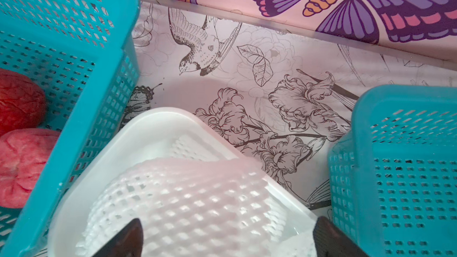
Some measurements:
How far left or right, up or down, and forward or back must the fingertips move to reach the white tub at pixel 146,122?
(A) right: 8.0 cm, then up: 1.0 cm, then forward: 9.5 cm
(B) left: 8.0 cm, then up: 1.0 cm, then forward: 9.5 cm
B
